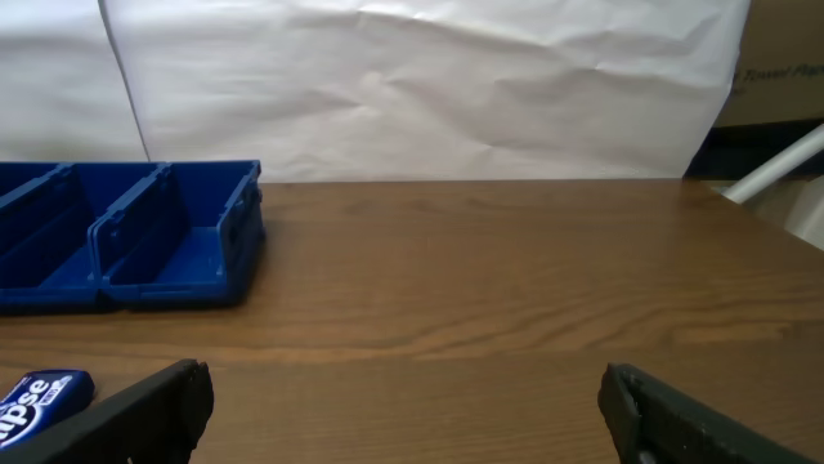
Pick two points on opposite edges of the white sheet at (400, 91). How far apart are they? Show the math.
Actual size ≈ 80.0 cm
Edges: (134, 91), (729, 91)
Size in the image = 729 − 134 = 595 px
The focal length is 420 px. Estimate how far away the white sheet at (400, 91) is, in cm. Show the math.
Distance from the camera = focal length × actual size ÷ size in the image = 420 × 80.0 ÷ 595 = 56.5 cm
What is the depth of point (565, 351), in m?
0.340
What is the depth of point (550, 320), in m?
0.372
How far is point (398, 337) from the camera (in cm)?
34.9
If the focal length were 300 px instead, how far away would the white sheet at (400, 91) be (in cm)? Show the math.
Distance from the camera = focal length × actual size ÷ size in the image = 300 × 80.0 ÷ 595 = 40.3 cm
